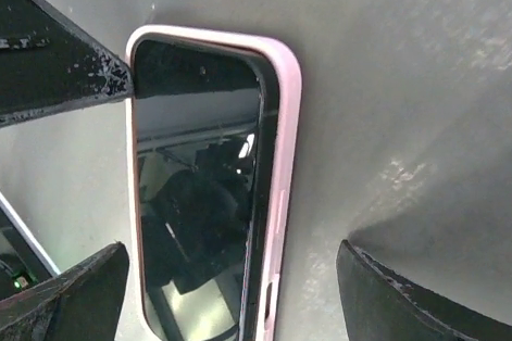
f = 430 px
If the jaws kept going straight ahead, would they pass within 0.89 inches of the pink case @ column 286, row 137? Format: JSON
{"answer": false}
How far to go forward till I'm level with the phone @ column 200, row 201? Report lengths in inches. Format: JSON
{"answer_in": 0.8}
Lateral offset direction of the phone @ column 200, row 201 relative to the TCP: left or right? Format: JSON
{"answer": "left"}
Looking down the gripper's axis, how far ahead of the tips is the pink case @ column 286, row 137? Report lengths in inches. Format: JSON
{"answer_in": 0.9}
